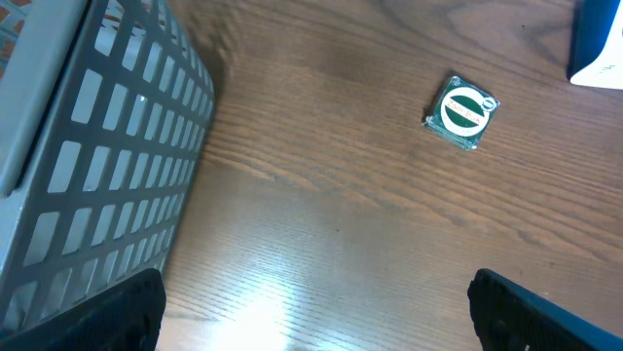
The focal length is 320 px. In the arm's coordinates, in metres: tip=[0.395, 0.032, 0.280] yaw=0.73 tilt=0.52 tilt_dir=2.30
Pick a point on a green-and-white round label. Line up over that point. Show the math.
Green-and-white round label: at (465, 106)
Going straight down, the gripper lands at: (313, 220)
Gap right in the picture ≈ 0.172 m
Gap up in the picture ≈ 0.131 m
Picture right, in the arm's axes = (cos(yaw), sin(yaw)) = (cos(0.73), sin(0.73)) = (0.745, 0.667)
Picture up, in the arm's axes = (-sin(yaw), cos(yaw)) = (-0.667, 0.745)
Move = gap right × picture right + gap up × picture up = 0.172 × (0.745, 0.667) + 0.131 × (-0.667, 0.745) = (0.041, 0.212) m
Goal = tip + move = (0.395, 0.032) + (0.041, 0.212) = (0.436, 0.244) m
Length of the move = √(0.041² + 0.212²) = 0.216 m
Lined up before the move (within 0.02 m)? 0.216 ≥ 0.02, so no
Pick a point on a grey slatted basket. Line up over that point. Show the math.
Grey slatted basket: at (111, 139)
Going straight down, the gripper lands at: (313, 220)
Gap right in the picture ≈ -0.120 m
Gap up in the picture ≈ 0.059 m
Picture right, in the arm's axes = (cos(yaw), sin(yaw)) = (cos(0.73), sin(0.73)) = (0.745, 0.667)
Picture up, in the arm's axes = (-sin(yaw), cos(yaw)) = (-0.667, 0.745)
Move = gap right × picture right + gap up × picture up = -0.120 × (0.745, 0.667) + 0.059 × (-0.667, 0.745) = (-0.129, -0.036) m
Goal = tip + move = (0.395, 0.032) + (-0.129, -0.036) = (0.266, -0.004) m
Length of the move = √((-0.129)² + (-0.036)²) = 0.134 m
Lined up before the move (within 0.02 m)? 0.134 ≥ 0.02, so no
